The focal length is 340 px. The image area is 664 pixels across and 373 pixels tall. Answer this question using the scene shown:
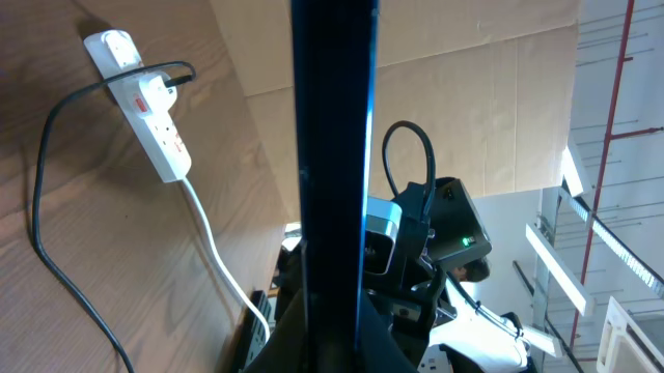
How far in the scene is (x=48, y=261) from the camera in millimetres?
311

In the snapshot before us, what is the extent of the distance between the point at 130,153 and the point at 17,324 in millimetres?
227

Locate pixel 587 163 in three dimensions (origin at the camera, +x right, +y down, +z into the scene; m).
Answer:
(2.646, -0.249, 3.484)

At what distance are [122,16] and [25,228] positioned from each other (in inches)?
13.08

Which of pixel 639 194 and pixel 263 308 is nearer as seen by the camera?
pixel 263 308

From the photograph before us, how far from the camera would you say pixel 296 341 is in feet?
0.214

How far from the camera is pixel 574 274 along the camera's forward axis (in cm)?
411.6

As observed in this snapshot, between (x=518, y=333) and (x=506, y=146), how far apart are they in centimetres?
58.8

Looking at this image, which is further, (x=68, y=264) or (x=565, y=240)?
(x=565, y=240)

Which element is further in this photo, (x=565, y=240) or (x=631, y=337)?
(x=565, y=240)

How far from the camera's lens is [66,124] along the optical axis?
357mm

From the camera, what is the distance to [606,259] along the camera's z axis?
13.022 feet

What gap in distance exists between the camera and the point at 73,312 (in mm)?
326

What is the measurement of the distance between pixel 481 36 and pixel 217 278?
75.1 centimetres

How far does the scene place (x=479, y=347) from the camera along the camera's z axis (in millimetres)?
377

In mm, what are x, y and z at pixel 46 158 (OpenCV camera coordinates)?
(-283, -29, 327)

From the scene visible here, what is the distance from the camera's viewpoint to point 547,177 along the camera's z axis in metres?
0.922

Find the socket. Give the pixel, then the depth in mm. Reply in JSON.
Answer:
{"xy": [156, 123], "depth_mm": 460}
